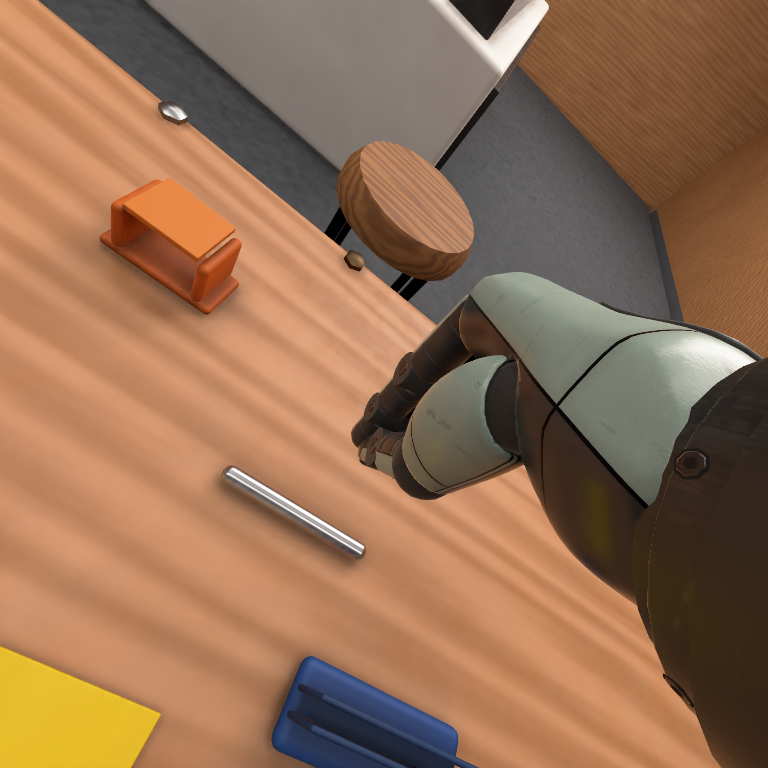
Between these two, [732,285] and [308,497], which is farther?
[732,285]

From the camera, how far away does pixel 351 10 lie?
4.396 feet

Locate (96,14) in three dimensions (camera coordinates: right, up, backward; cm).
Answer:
(-102.6, 131.9, -139.2)

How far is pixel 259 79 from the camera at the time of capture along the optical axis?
1595 mm

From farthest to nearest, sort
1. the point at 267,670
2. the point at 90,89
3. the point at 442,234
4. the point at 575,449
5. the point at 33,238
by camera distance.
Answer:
the point at 442,234, the point at 90,89, the point at 33,238, the point at 267,670, the point at 575,449

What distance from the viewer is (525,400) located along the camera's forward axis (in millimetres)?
76

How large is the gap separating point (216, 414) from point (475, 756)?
13.14 inches

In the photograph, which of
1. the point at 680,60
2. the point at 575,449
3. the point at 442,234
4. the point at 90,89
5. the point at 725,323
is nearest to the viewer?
the point at 575,449

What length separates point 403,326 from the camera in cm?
46.8

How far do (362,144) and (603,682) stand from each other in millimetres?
1832

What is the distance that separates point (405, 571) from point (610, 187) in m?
5.421

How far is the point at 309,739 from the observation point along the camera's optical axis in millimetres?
240

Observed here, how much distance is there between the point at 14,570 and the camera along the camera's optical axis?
0.701 feet

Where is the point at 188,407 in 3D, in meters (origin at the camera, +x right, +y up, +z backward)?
(-0.149, -0.018, -0.298)

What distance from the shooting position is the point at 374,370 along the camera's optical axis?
414 mm

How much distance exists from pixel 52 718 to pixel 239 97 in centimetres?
201.6

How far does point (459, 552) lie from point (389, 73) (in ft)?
5.501

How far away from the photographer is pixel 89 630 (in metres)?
0.219

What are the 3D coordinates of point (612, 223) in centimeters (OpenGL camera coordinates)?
(226.3, 158.9, -386.2)

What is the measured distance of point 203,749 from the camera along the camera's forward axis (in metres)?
0.224

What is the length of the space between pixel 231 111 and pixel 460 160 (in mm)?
1531

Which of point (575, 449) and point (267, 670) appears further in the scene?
point (267, 670)

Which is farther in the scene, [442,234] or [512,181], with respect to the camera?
[512,181]
